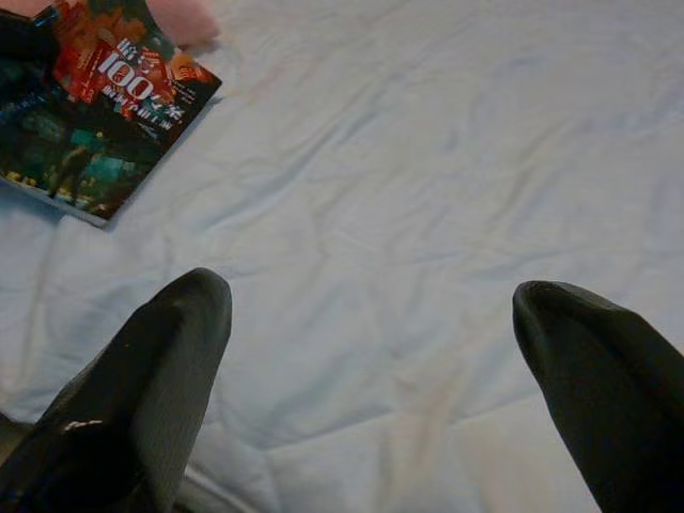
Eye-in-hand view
Operator: Distance from camera: which is greater, the surface at [499, 157] or the surface at [381, 364]?
Robot: The surface at [499, 157].
Operator: Taking depth into account, what's the distance between the surface at [63, 408] and the surface at [524, 184] in mm?
Robot: ~379 mm.
Operator: How far away from the viewer does the surface at [434, 366] sit in mm?
Robot: ~265 mm.
Operator: closer to camera: the surface at [63, 408] or the surface at [397, 126]?
Robot: The surface at [63, 408].
Operator: how far the surface at [434, 366] from the surface at [381, 364]
Use mm.
Robot: ~33 mm.
Operator: What is the direct line distance between the surface at [499, 157] and the surface at [397, 126] in mm?
Robot: ~101 mm.
Operator: What depth would a depth sensor at the camera report for the surface at [357, 239] in mm?
Robot: ~322 mm.
